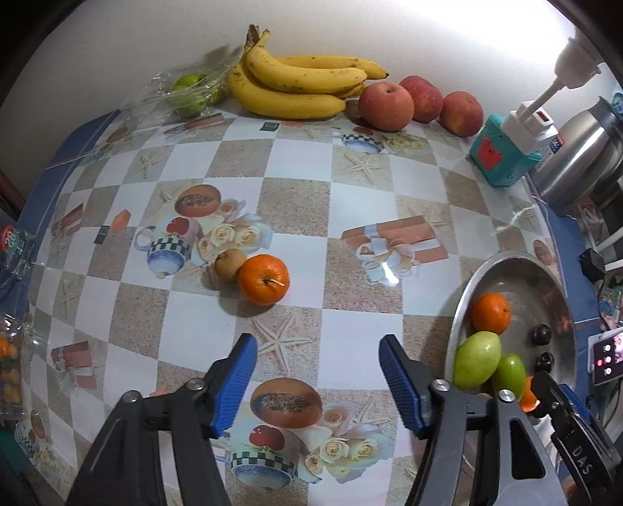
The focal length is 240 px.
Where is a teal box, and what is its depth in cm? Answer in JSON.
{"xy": [498, 159], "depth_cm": 22.2}
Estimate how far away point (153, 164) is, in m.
0.228
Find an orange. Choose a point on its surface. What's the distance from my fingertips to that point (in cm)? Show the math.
Where the fingertips would meet: pixel (315, 336), depth: about 13.1 cm
Orange: pixel (263, 276), depth: about 16.1 cm
Ahead = object depth - fingertip depth = 16.1 - 13.1 = 3.0 cm
Right of the fingertips: about -3.6 cm
Down from the fingertips: about -3.3 cm
Straight-line distance = sqrt(ahead^2 + right^2 + down^2) = sqrt(3.0^2 + (-3.6)^2 + (-3.3)^2) = 5.7 cm
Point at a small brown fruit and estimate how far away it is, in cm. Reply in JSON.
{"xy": [230, 260], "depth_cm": 17.1}
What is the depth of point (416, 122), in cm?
29.1
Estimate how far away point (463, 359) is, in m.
0.153
